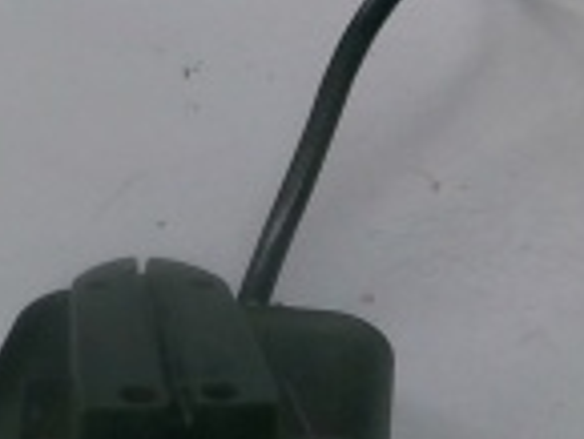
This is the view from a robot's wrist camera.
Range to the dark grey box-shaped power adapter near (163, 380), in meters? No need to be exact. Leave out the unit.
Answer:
0.08
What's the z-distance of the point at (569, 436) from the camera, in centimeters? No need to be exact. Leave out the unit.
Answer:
19
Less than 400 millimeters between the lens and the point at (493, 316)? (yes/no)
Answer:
Yes
